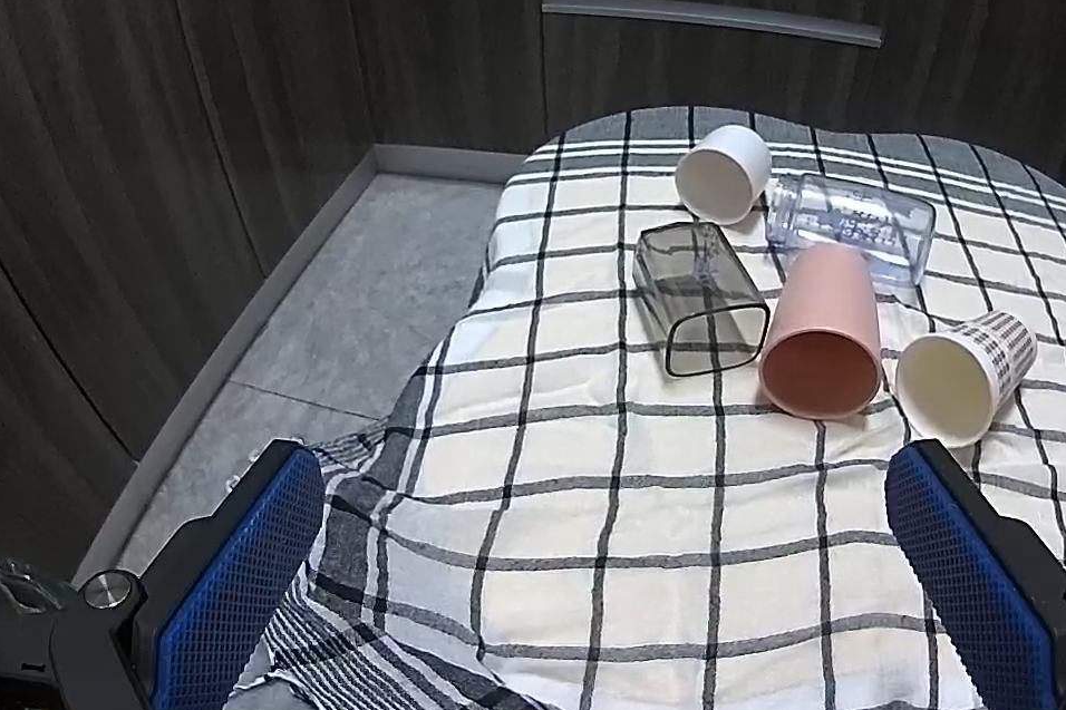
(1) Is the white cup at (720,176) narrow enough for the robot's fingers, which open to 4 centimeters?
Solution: no
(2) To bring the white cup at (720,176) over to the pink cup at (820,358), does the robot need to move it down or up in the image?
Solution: down
